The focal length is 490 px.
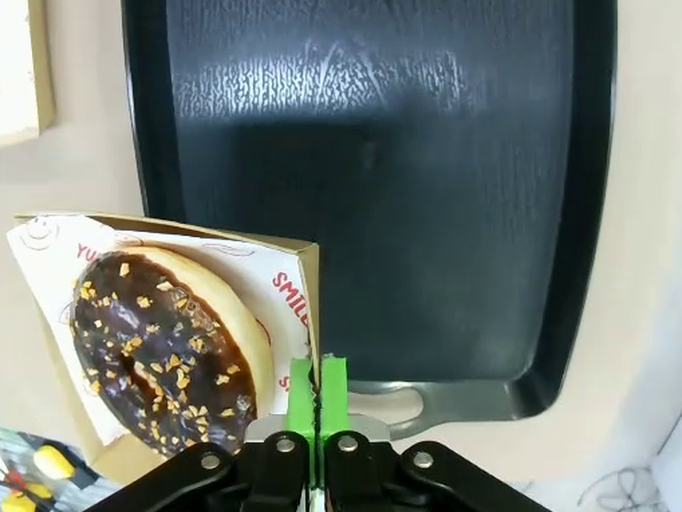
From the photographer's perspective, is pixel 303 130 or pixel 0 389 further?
pixel 0 389

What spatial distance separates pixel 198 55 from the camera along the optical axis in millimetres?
273

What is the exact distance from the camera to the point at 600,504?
1.647 m

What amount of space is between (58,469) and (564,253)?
0.773 m

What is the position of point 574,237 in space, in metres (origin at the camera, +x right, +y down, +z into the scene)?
(0.152, -0.012, 0.292)

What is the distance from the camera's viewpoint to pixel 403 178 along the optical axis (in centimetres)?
29.6

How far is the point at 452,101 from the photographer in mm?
275

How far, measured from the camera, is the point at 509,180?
0.292 meters

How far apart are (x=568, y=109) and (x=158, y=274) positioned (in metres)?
0.254

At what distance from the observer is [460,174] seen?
29.3 cm

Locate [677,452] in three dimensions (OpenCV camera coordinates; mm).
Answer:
(1286, 732, 1421)

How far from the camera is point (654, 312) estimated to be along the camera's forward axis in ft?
1.077

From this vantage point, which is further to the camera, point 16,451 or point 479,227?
point 16,451

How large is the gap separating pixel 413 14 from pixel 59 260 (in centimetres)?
22.6

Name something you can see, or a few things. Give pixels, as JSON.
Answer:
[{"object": "donut", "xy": [160, 346]}]

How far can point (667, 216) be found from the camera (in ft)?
0.974

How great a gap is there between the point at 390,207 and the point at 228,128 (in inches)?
4.45

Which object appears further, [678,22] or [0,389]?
[0,389]
